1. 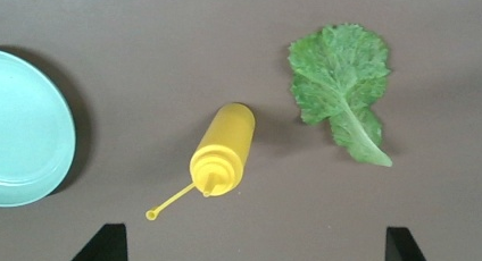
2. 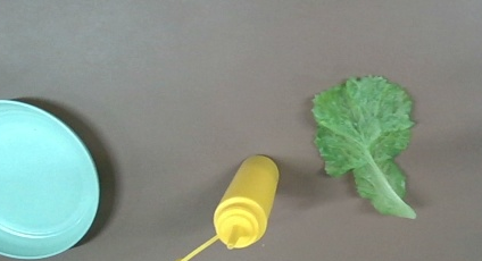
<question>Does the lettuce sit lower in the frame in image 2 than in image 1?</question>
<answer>yes</answer>
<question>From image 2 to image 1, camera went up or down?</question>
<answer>down</answer>
